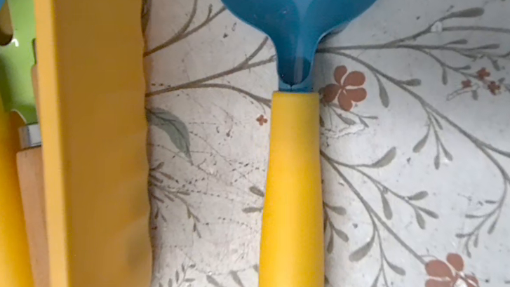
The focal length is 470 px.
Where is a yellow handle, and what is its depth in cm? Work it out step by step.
Pixel: (292, 210)
Edge pixels: (261, 245), (322, 246)
Size in the image = √((322 − 261)² + (246 − 245)²) = 61 px
Actual size ≈ 2.2 cm
Distance = focal length × actual size / size in the image = 470 × 2.2 / 61 = 17.0 cm
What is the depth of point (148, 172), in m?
0.201
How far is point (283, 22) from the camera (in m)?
0.172
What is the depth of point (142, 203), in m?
0.183
